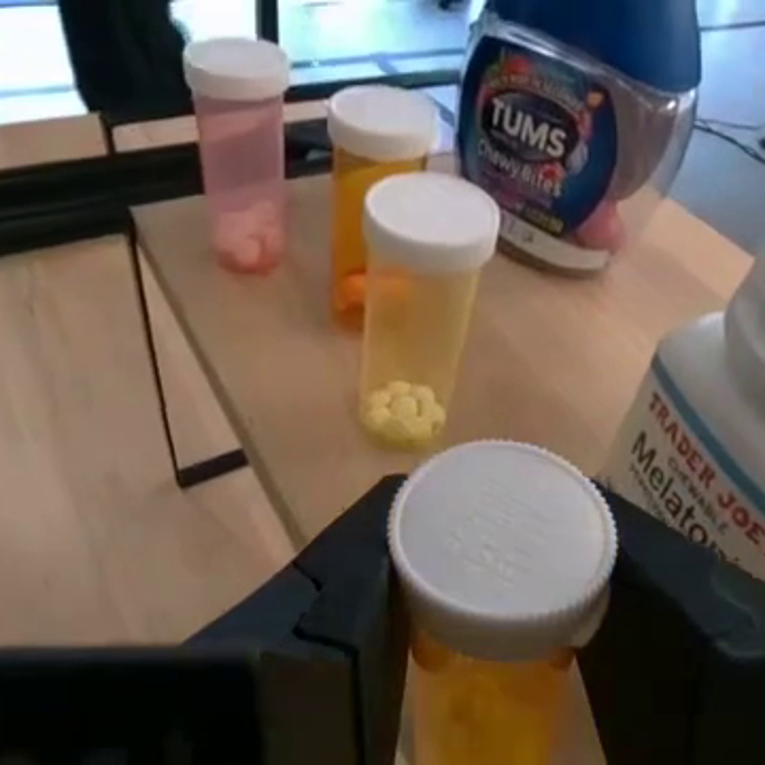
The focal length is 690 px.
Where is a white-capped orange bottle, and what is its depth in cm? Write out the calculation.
Location: (500, 585)
Edge pixels: (406, 602), (606, 602)
Apparent span = 606 − 406 = 200 px
Physical span ≈ 2.2 cm
Distance from the camera = focal length × physical span / apparent span = 690 × 2.2 / 200 = 7.6 cm
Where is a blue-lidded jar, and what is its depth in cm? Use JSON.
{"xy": [576, 117], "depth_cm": 18.7}
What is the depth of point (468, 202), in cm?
13.4
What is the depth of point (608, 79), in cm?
17.8
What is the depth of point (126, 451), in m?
0.34
